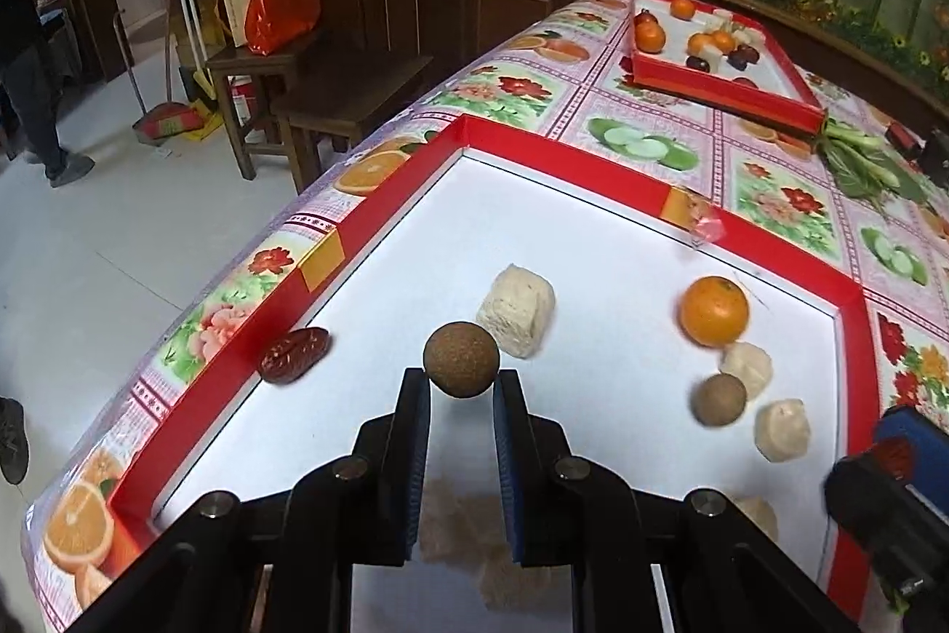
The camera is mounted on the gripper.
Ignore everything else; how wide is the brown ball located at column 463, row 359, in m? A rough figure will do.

0.02 m

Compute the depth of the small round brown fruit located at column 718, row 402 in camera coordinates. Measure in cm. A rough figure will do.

15 cm

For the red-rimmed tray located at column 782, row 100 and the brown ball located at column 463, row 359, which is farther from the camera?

the red-rimmed tray

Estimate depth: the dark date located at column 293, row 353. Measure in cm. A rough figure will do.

16 cm

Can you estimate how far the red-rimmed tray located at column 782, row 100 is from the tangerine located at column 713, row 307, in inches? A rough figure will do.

11 in

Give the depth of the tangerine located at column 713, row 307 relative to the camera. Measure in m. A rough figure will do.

0.17 m

